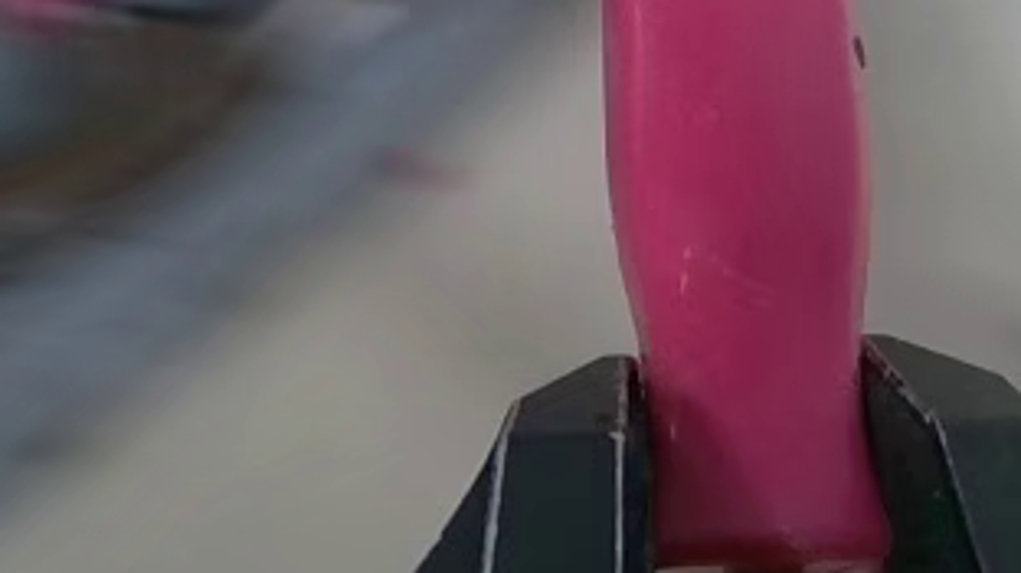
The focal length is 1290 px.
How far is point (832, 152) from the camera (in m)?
0.093
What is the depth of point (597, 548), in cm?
6.8
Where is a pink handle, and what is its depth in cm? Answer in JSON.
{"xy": [731, 60], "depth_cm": 9.5}
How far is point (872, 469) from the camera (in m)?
0.087
